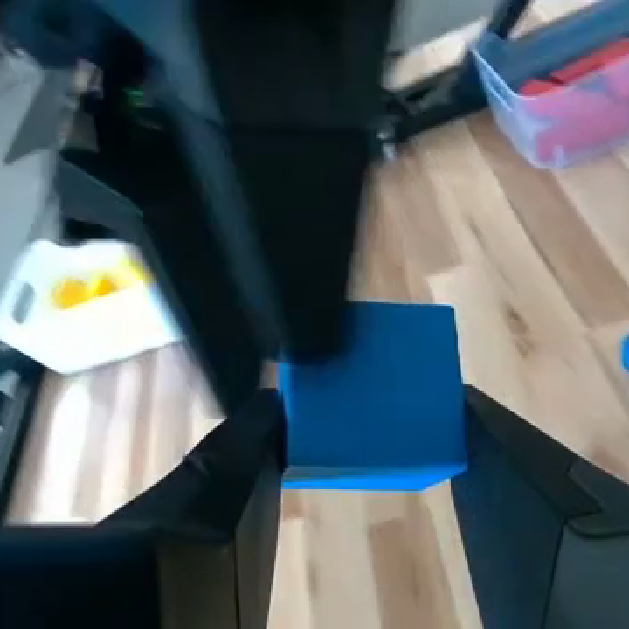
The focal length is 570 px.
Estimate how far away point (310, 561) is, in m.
0.365
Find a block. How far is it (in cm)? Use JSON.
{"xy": [371, 400], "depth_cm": 9.5}
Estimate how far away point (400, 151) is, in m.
0.600
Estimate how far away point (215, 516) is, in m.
0.061
